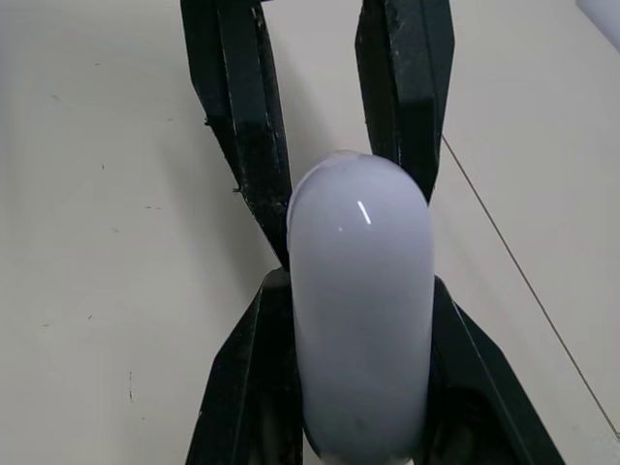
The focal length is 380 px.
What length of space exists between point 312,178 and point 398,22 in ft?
0.116

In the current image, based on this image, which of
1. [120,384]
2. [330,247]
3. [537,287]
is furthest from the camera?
[537,287]

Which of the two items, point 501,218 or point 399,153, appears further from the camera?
point 501,218

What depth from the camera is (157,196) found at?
0.175m

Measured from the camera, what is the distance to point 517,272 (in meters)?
0.239

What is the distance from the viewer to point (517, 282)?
0.235 metres

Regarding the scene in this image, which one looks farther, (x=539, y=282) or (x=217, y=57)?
(x=539, y=282)

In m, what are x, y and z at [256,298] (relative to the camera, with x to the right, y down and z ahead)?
(-0.011, 0.013, 0.074)

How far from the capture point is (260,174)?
7.3 centimetres

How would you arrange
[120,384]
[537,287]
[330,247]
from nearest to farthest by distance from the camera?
[330,247] → [120,384] → [537,287]

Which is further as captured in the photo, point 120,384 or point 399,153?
point 120,384

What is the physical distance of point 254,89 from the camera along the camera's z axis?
7.3 cm

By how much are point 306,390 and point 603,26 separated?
2.193 ft

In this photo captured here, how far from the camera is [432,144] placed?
74 mm

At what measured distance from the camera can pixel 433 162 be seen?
0.243 feet

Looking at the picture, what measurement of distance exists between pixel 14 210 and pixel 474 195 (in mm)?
259

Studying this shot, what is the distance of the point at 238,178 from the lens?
73mm

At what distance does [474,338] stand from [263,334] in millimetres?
35

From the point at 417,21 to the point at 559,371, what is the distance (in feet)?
0.725

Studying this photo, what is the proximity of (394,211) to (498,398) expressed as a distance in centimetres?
3.1

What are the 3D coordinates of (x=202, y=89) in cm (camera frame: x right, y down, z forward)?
(-2.1, -2.8, 7.2)

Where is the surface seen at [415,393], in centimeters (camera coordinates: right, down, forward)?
(1.6, 2.5, 5.9)

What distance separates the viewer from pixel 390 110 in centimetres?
7.3
